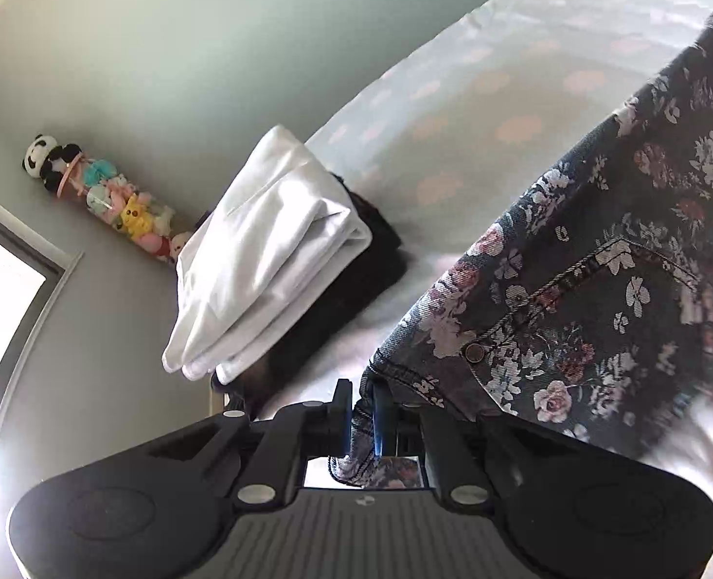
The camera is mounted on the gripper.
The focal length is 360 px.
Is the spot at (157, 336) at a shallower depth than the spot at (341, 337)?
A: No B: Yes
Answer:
A: No
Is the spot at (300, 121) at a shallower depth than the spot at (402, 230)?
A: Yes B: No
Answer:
B: No
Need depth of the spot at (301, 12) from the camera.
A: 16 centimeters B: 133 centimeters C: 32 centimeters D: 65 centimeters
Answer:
B: 133 centimeters
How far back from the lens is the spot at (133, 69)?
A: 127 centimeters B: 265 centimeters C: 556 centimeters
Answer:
A: 127 centimeters
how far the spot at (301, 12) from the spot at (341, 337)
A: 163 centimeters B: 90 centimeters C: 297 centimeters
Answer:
A: 163 centimeters
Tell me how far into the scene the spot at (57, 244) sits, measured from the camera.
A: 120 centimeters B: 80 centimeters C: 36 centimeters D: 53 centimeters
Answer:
A: 120 centimeters
